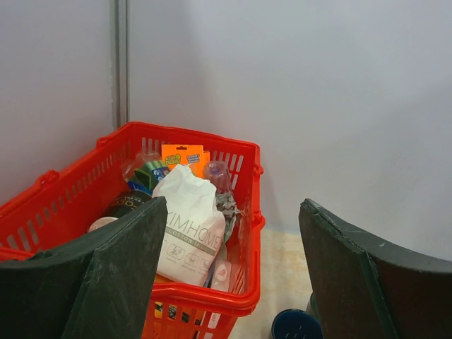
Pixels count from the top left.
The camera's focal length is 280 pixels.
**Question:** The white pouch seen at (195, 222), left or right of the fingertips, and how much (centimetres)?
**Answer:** 5.2 to the left

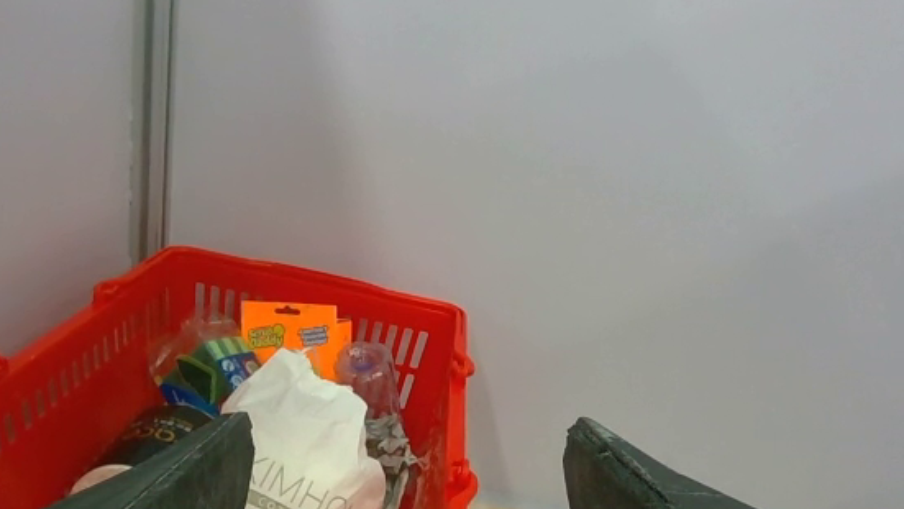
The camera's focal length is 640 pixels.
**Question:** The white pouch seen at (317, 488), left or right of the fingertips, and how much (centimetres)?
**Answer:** 5.5 to the left

